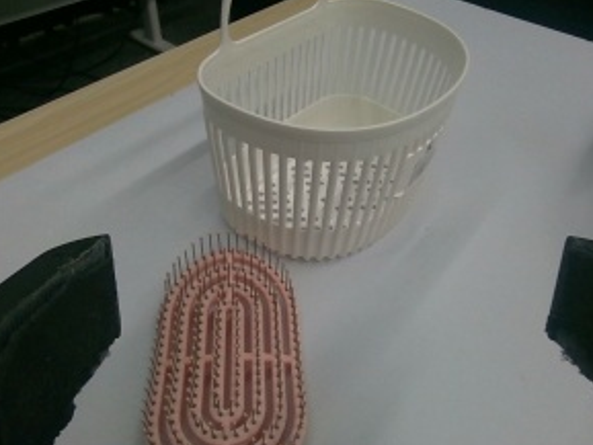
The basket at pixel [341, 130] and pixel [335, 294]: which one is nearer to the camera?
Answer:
basket at pixel [341, 130]
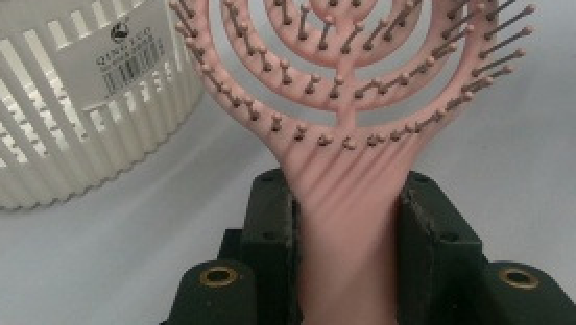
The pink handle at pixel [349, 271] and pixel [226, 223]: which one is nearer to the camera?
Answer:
pink handle at pixel [349, 271]
